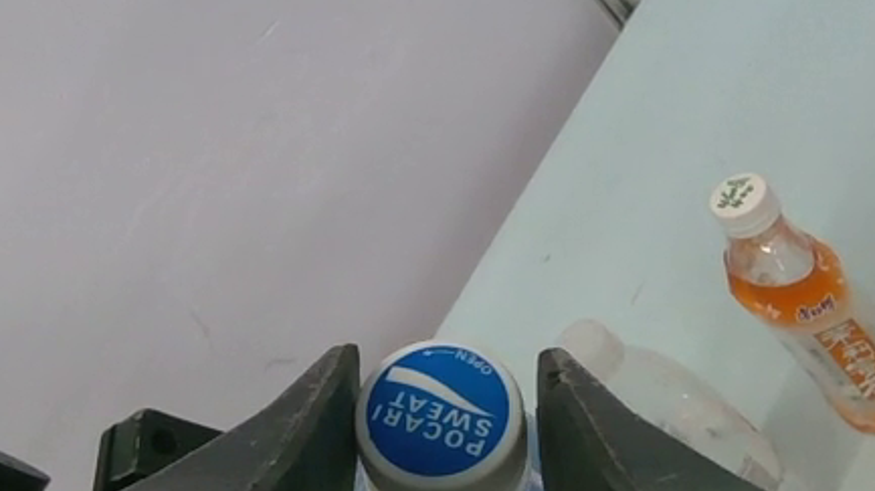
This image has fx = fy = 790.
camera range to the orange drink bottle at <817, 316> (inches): 15.7
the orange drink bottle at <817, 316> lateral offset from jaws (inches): 7.3 to the right
